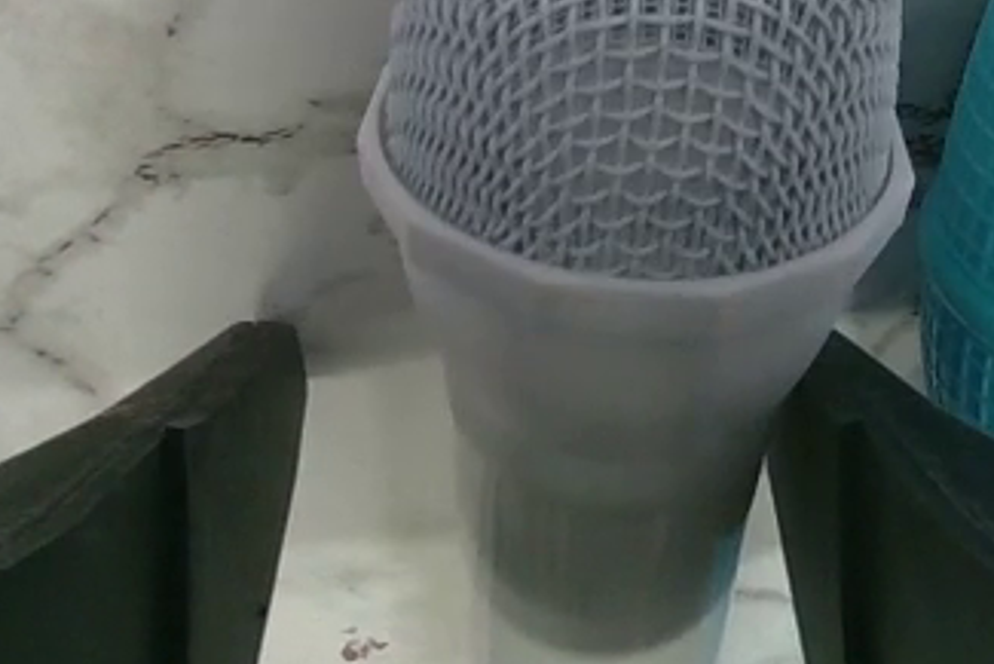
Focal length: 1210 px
<question>Check whether the microphone sits less than 10 centimeters away from the jaw tips. Write 1 for yes and 0 for no.</question>
<answer>1</answer>
